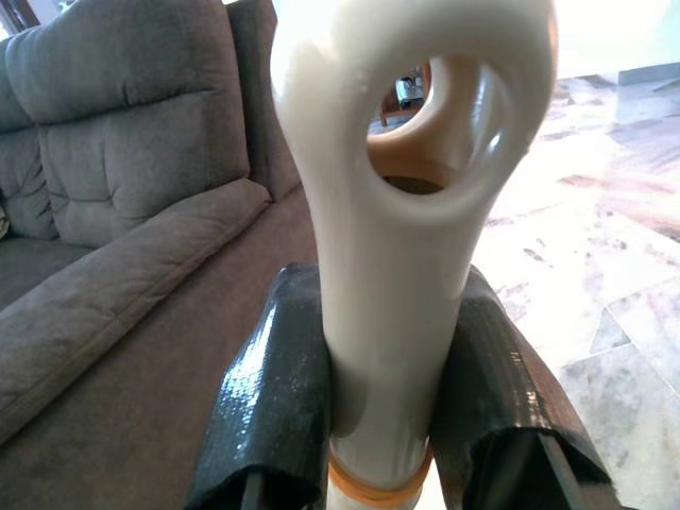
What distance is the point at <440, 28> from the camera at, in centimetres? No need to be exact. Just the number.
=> 6
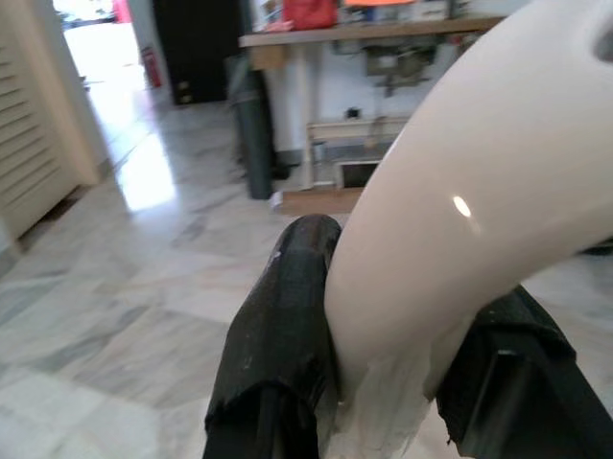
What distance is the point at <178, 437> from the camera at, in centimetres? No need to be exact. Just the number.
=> 87
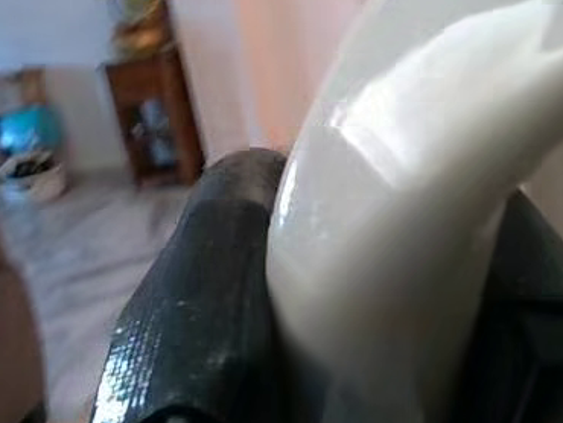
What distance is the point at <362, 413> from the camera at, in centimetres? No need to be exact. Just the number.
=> 6
